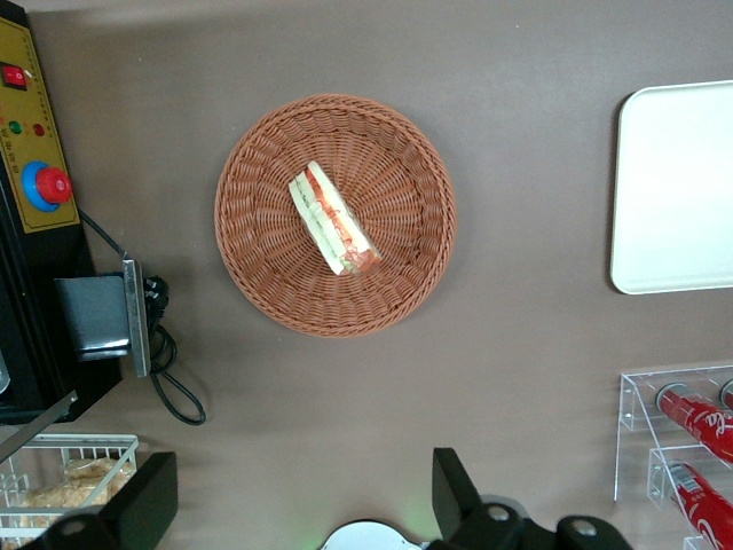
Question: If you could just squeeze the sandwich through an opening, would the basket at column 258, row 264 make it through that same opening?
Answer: No

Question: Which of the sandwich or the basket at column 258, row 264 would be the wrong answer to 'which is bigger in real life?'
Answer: The sandwich

